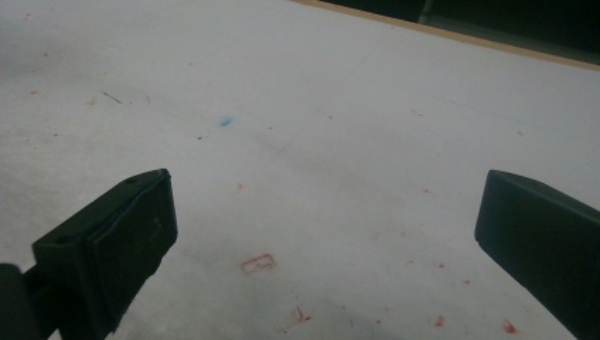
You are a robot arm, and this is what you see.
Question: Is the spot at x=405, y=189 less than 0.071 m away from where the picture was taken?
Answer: no

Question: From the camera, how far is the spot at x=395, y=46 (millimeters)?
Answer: approx. 329 mm

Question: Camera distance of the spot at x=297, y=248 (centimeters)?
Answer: approx. 14.2 cm

